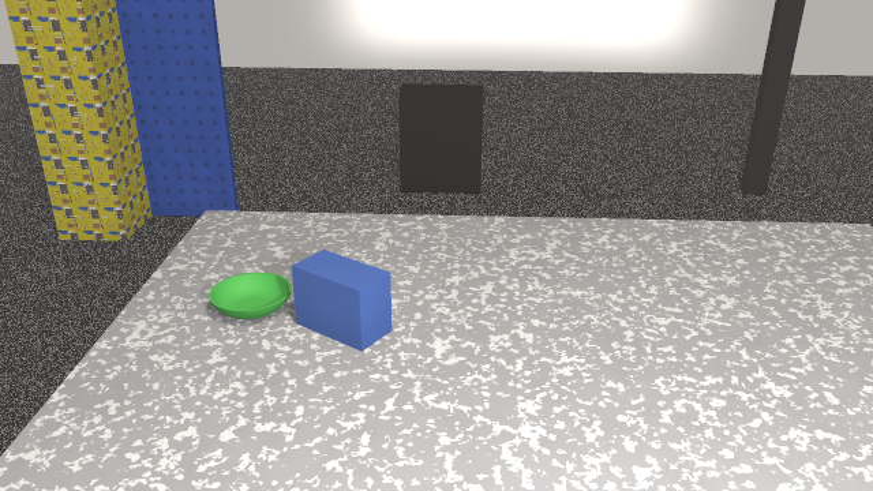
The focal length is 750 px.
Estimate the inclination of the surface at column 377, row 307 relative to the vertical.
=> 0 deg
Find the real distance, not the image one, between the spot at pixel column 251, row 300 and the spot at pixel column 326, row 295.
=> 14.5 centimetres
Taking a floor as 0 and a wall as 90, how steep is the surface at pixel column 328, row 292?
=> 90 deg
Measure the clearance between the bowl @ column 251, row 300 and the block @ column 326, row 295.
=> 2.0 centimetres
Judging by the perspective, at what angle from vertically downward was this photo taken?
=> 65 deg
